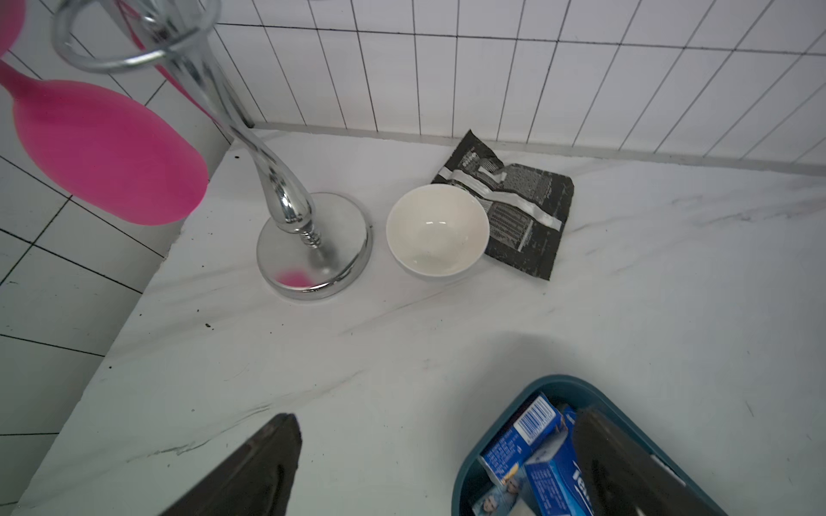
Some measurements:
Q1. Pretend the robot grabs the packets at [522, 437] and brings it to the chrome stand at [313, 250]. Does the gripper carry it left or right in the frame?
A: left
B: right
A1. A

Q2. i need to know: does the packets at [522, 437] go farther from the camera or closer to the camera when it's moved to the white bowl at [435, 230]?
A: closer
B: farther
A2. B

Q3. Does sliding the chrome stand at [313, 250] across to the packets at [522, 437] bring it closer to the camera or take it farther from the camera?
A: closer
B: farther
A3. A

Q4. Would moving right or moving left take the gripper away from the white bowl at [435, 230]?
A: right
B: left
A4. B

